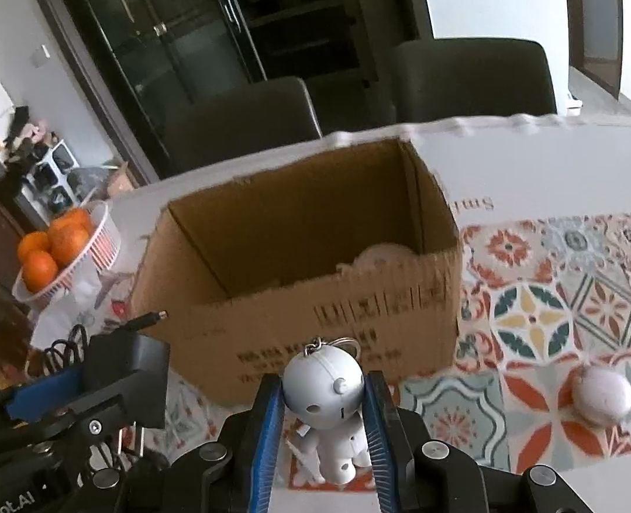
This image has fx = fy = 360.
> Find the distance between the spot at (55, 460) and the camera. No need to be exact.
65 millimetres.
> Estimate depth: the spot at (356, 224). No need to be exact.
355 millimetres.
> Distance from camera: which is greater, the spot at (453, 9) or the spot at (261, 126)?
The spot at (453, 9).
